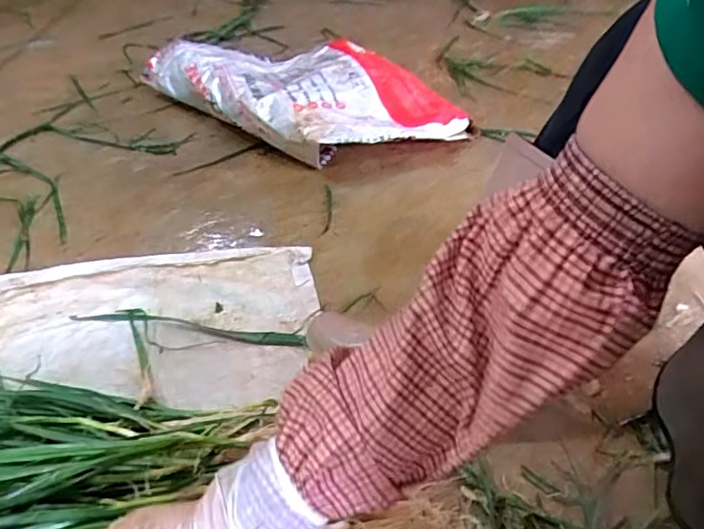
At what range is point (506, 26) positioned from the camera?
1.942 meters

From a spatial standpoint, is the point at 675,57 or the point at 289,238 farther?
the point at 289,238

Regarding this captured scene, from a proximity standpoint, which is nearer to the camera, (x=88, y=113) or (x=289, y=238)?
(x=289, y=238)

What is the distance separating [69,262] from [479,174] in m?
0.745

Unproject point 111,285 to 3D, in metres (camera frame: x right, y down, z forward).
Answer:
(-0.355, 0.031, 0.824)

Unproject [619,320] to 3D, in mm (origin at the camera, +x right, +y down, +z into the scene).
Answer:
(125, 26, 257)

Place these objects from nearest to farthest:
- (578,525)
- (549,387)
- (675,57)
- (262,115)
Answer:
(675,57) < (549,387) < (578,525) < (262,115)

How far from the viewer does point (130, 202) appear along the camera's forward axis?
99.7cm

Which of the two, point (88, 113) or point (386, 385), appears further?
point (88, 113)

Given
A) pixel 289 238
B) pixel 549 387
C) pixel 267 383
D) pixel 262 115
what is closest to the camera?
pixel 549 387

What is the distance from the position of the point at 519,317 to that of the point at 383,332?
0.292 ft

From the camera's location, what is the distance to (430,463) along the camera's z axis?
1.095ft

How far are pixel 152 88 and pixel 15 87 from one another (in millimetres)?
299

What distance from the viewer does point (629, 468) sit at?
0.596 m

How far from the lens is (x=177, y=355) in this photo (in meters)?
0.726

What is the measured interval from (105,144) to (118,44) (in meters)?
0.502

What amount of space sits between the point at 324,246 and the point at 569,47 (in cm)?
135.0

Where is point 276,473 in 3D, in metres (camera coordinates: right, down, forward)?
(-0.045, 0.124, 0.330)

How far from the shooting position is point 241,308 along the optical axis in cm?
79.2

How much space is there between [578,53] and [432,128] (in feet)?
3.179

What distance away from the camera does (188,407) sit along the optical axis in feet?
2.150

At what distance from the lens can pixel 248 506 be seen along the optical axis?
325mm

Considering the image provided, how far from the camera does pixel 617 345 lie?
0.262 m
